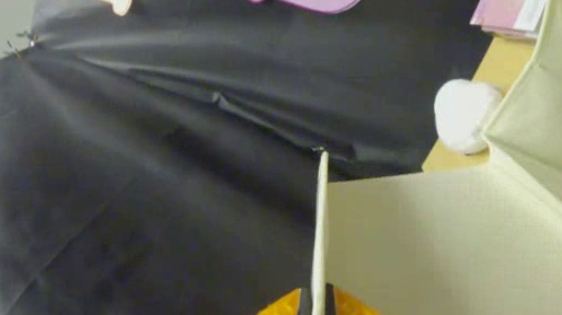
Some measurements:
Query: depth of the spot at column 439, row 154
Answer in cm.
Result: About 77.4 cm
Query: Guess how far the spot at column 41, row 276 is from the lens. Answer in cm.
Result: About 49.9 cm
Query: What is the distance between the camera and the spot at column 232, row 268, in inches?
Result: About 25.3 in
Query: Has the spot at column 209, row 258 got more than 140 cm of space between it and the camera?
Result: No
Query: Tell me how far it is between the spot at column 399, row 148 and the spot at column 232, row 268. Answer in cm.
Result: About 62.1 cm
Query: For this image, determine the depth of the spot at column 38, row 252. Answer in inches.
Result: About 20.8 in
